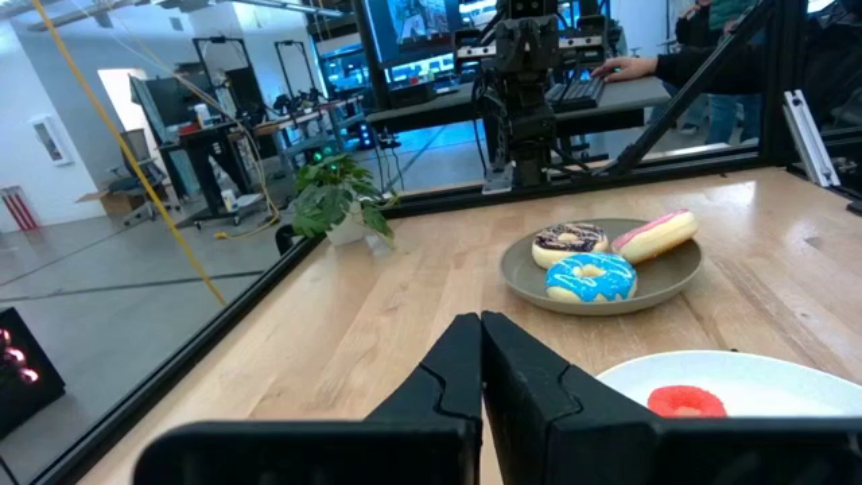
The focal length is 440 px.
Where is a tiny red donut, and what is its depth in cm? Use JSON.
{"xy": [678, 402], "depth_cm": 26.6}
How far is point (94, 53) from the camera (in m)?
4.43
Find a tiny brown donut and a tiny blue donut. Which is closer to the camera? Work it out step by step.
Tiny brown donut: pixel (570, 237), depth ≈ 49.7 cm
Tiny blue donut: pixel (594, 276), depth ≈ 40.9 cm
Depths: 40.9 < 49.7
Closer to the camera: tiny blue donut
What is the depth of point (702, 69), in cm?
64.1
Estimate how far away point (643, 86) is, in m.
1.20
